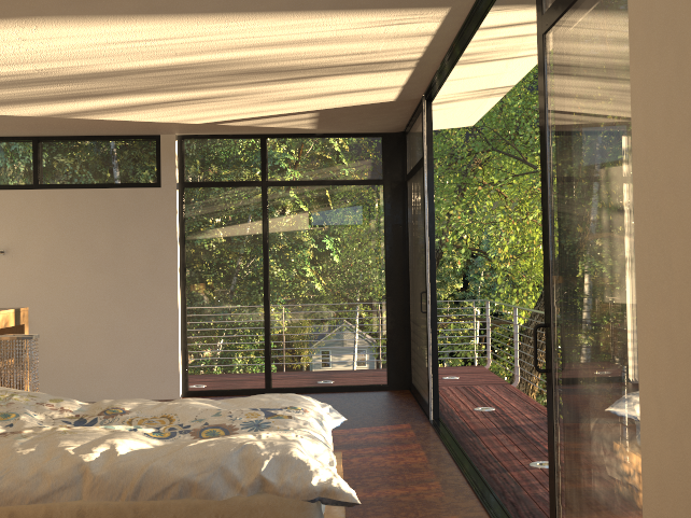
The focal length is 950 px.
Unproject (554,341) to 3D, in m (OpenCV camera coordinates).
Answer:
(0.70, 0.28, 3.15)

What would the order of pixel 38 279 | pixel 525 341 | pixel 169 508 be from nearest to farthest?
1. pixel 169 508
2. pixel 38 279
3. pixel 525 341

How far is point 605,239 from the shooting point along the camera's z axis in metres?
2.53

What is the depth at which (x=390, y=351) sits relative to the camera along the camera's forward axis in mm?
9174

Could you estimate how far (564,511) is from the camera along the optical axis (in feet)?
10.1

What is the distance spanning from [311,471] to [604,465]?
3.39 feet

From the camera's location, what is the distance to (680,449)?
1921 millimetres

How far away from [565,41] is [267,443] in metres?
1.67

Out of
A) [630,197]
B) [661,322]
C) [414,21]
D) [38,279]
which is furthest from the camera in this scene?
[38,279]

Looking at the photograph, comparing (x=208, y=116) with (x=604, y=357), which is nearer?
(x=604, y=357)

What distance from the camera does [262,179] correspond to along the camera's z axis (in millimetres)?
9168

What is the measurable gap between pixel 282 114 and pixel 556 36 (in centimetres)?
417

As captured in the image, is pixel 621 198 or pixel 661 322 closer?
pixel 661 322

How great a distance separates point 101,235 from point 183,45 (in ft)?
15.8

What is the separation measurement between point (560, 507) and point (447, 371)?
24.5 feet

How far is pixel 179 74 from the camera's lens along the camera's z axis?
5.14 meters

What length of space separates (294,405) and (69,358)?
525 centimetres

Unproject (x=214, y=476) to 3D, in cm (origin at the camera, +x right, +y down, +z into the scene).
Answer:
(-43, 71, 318)

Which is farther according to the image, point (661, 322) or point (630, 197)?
point (630, 197)

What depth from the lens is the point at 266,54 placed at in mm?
4988

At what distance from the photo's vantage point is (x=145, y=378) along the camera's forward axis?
29.6 feet

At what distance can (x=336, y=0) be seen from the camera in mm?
4168

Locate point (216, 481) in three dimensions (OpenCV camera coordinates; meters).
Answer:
(-0.42, 0.73, 3.18)
